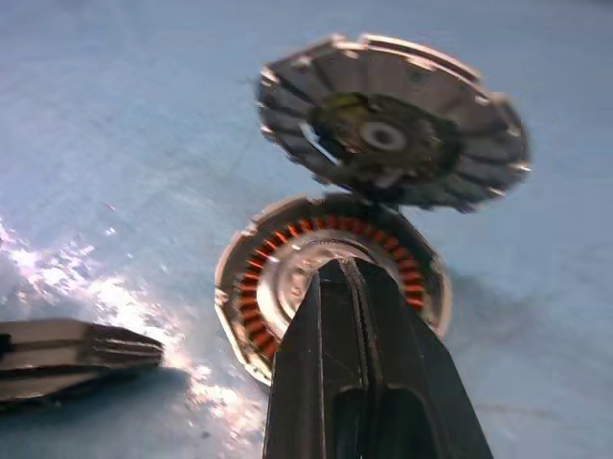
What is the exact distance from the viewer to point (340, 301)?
7.5 cm

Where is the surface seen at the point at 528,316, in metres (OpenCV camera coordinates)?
(0.113, 0.043, 0.187)

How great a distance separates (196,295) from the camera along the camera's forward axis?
198 mm

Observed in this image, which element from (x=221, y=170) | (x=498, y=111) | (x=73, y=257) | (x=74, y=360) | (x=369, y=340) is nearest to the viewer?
(x=369, y=340)

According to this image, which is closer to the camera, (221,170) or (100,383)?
(100,383)

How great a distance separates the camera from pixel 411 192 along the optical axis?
0.144 metres

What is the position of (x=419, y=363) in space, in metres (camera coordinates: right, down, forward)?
(0.019, 0.022, 0.062)

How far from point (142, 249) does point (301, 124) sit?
0.135 meters

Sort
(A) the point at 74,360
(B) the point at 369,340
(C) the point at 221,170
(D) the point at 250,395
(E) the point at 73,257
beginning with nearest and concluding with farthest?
(B) the point at 369,340, (A) the point at 74,360, (D) the point at 250,395, (E) the point at 73,257, (C) the point at 221,170

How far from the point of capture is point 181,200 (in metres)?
0.237

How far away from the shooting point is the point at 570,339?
179 millimetres

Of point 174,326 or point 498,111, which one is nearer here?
point 498,111

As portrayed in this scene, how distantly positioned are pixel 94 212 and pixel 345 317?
0.708 feet

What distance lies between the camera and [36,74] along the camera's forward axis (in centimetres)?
33.2

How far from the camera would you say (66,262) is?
0.698 ft

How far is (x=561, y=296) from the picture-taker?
192 millimetres

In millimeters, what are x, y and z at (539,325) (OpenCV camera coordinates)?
(117, 47, 184)

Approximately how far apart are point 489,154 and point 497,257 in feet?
0.394

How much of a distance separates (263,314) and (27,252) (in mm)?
158

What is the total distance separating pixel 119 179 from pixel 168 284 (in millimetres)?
94

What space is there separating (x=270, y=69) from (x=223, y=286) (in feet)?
0.297

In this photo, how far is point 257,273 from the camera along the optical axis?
167 millimetres

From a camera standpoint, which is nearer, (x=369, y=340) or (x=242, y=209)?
(x=369, y=340)
